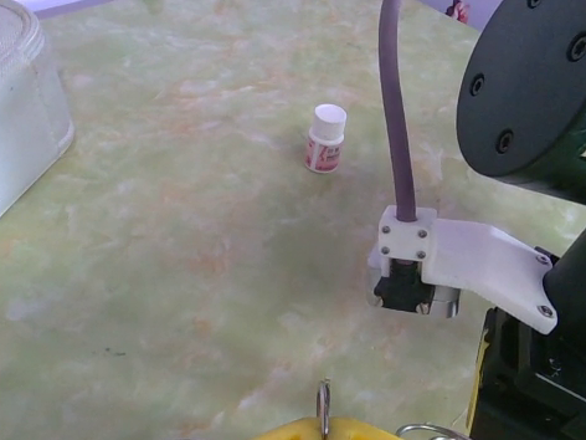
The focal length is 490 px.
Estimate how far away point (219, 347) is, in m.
0.297
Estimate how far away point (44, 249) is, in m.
0.322
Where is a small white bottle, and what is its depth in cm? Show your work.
Position in the image: (325, 136)
Edges: (321, 171), (329, 105)
Size in the image = √((329 − 321)² + (171 − 105)²) = 66 px
Actual size ≈ 5.4 cm
Distance = focal length × actual size ÷ size in the image = 490 × 5.4 ÷ 66 = 40.1 cm
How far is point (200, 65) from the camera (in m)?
0.489
